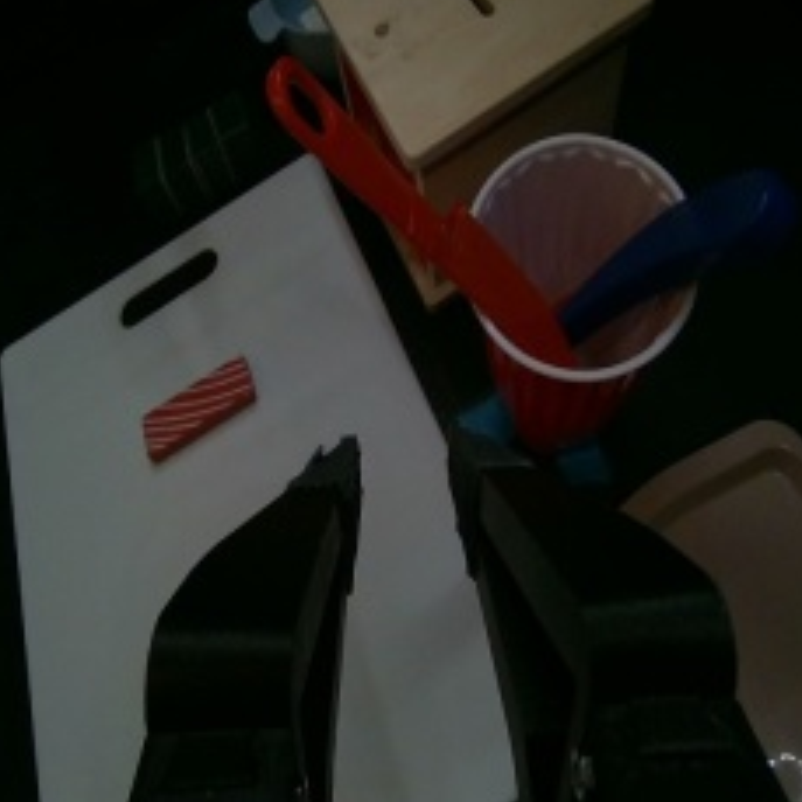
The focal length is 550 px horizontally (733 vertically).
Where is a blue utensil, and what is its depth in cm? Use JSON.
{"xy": [677, 243], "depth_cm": 20.9}
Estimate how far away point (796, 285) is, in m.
0.334
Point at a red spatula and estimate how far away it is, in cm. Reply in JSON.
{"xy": [365, 162], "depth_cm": 20.2}
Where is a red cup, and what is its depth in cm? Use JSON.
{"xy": [572, 260], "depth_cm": 30.8}
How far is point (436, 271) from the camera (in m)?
0.368
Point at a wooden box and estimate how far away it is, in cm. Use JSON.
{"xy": [488, 50], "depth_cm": 30.2}
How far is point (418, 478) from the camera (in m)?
0.334
